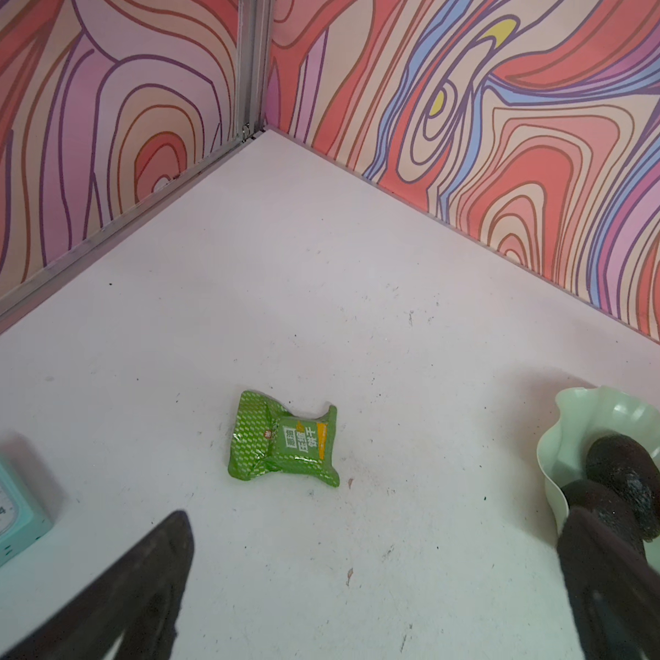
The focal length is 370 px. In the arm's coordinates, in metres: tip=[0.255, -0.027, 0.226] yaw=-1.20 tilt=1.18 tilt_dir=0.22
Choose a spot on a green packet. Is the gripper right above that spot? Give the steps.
Green packet: at (276, 443)
Spot straight below the gripper: (257, 608)
Error right in the image: about -0.007 m, after correcting for the viewing angle (in raw pixels, the point is right of the landing spot)
Error up in the image: about 0.099 m
Image right, in the arm's axes = (cos(yaw), sin(yaw)) = (cos(-1.20), sin(-1.20)) = (0.362, -0.932)
Image up, in the arm's axes = (-sin(yaw), cos(yaw)) = (0.932, 0.362)
Move = error right * image right + error up * image up = -0.007 * (0.362, -0.932) + 0.099 * (0.932, 0.362) = (0.090, 0.042) m
New position = tip + move = (0.255, -0.027) + (0.090, 0.042) = (0.345, 0.015) m
Distance to move = sqrt(0.090^2 + 0.042^2) = 0.099 m
Lined up (within 0.02 m)? 0.099 >= 0.02, so no
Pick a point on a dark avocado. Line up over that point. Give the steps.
Dark avocado: at (620, 466)
Spot straight below the gripper: (257, 608)
Error right in the image: about 0.322 m
Error up in the image: about 0.107 m
Image right, in the arm's axes = (cos(yaw), sin(yaw)) = (cos(-1.20), sin(-1.20)) = (0.362, -0.932)
Image up, in the arm's axes = (-sin(yaw), cos(yaw)) = (0.932, 0.362)
Move = error right * image right + error up * image up = 0.322 * (0.362, -0.932) + 0.107 * (0.932, 0.362) = (0.216, -0.261) m
New position = tip + move = (0.255, -0.027) + (0.216, -0.261) = (0.471, -0.288) m
Distance to move = sqrt(0.216^2 + (-0.261)^2) = 0.339 m
Lined up to begin with (within 0.02 m)? 0.339 >= 0.02, so no
